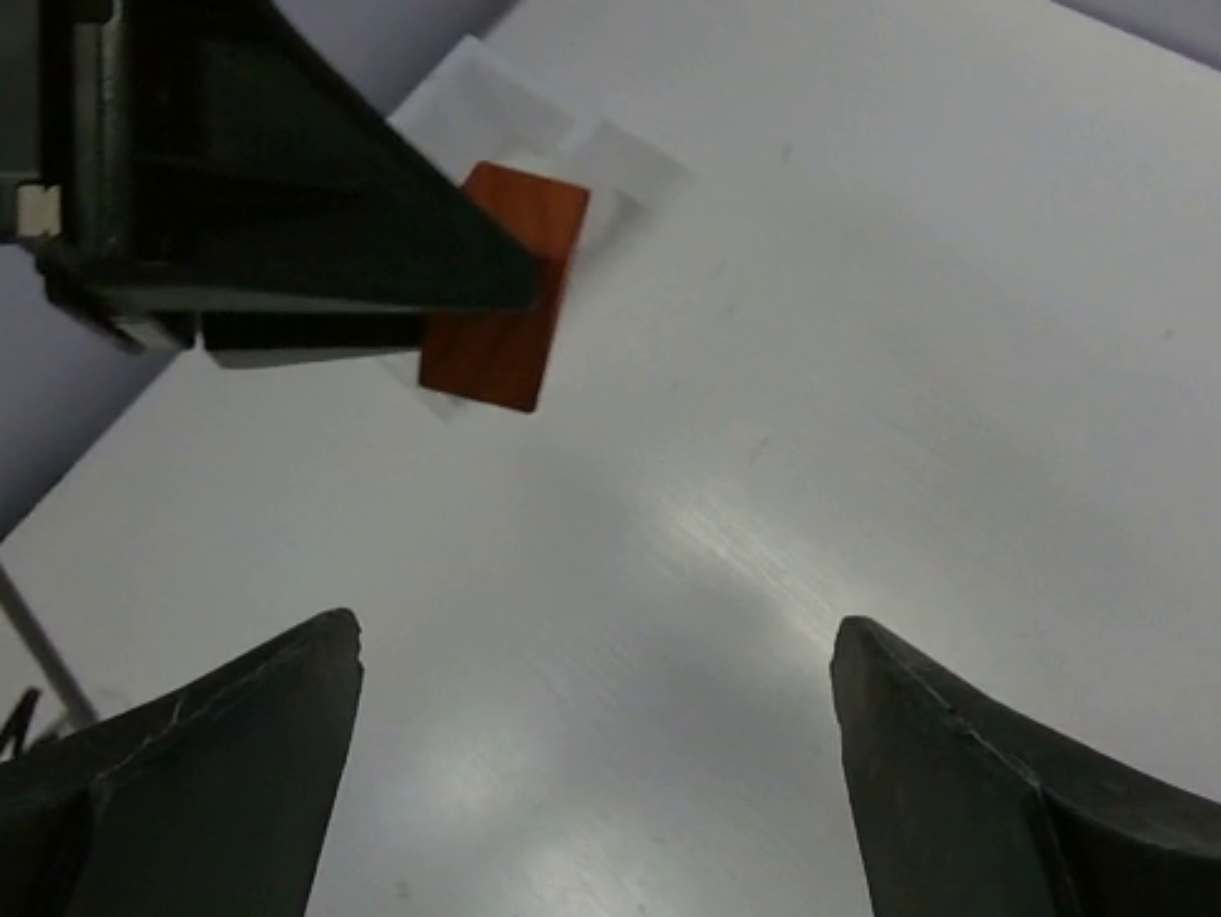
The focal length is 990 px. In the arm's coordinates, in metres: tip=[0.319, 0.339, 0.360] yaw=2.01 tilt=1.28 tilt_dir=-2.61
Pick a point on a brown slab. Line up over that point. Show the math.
Brown slab: pixel (483, 358)
Where the gripper would land: (851, 830)
Error right in the picture ~ -0.043 m
Error up in the picture ~ 0.080 m
Picture right, in the arm's axes = (cos(yaw), sin(yaw)) = (cos(2.01), sin(2.01)) = (-0.425, 0.905)
Picture up, in the arm's axes = (-sin(yaw), cos(yaw)) = (-0.905, -0.425)
Move = error right * picture right + error up * picture up = -0.043 * (-0.425, 0.905) + 0.080 * (-0.905, -0.425) = (-0.054, -0.073) m
New position = tip + move = (0.319, 0.339) + (-0.054, -0.073) = (0.265, 0.266) m
Distance to move = sqrt((-0.054)**2 + (-0.073)**2) = 0.091 m
Lined up already (within 0.02 m)? 0.091 >= 0.02, so no
